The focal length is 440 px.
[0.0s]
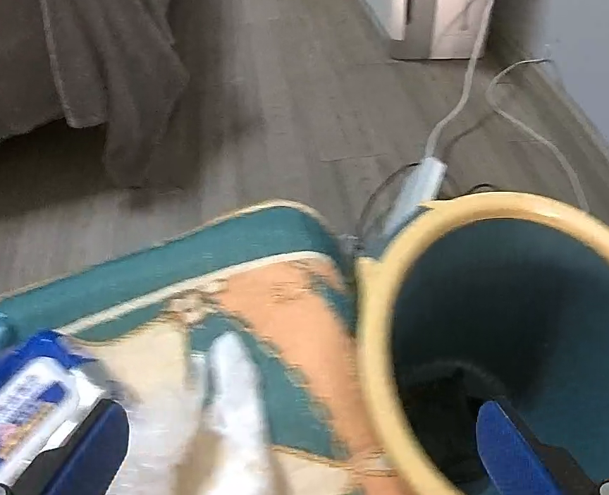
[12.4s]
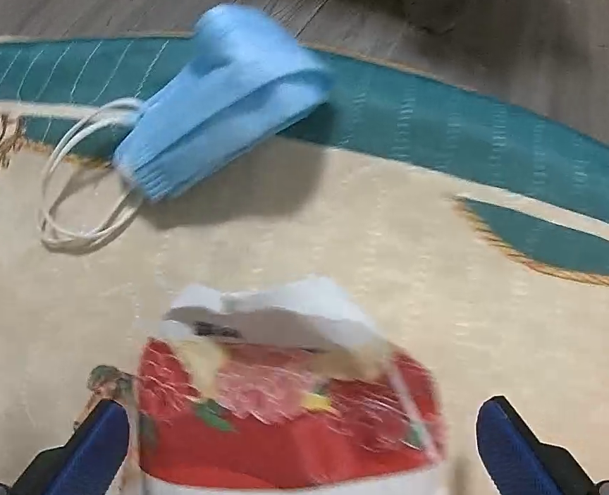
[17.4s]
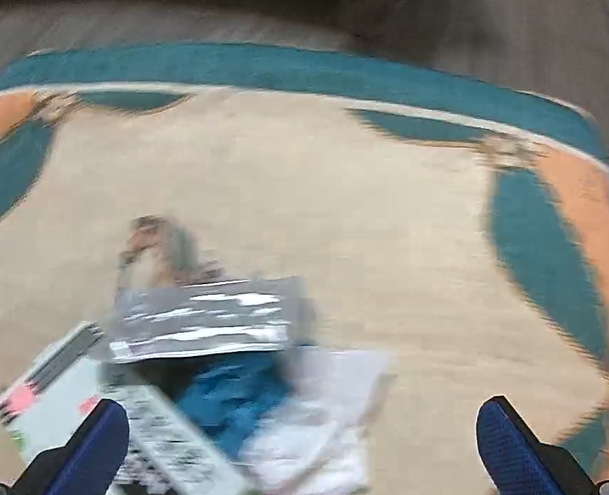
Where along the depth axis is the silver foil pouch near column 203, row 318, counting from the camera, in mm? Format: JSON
{"answer_mm": 182}
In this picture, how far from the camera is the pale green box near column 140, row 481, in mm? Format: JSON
{"answer_mm": 141}
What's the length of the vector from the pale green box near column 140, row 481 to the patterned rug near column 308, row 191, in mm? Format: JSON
{"answer_mm": 175}
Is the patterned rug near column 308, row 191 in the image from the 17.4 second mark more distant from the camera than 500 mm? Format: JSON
{"answer": false}
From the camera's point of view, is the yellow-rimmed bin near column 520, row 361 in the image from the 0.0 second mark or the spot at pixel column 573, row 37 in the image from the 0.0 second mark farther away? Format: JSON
{"answer": "spot at pixel column 573, row 37 in the image from the 0.0 second mark"}
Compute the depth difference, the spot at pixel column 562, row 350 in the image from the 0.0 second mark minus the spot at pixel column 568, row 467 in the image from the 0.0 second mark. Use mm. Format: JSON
{"answer_mm": 308}
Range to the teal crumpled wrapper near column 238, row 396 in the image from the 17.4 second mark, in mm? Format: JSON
{"answer_mm": 173}
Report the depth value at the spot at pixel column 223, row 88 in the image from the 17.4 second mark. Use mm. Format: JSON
{"answer_mm": 278}
